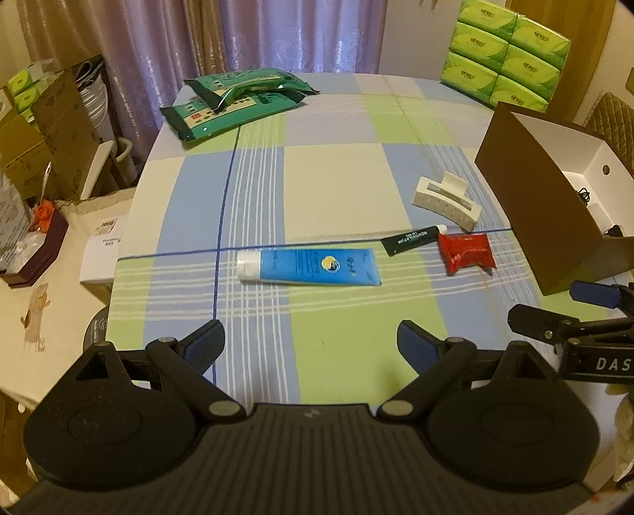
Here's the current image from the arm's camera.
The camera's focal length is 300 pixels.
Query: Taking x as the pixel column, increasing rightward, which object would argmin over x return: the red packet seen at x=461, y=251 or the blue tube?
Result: The blue tube
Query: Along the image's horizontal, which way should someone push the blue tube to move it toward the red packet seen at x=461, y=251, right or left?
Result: Right
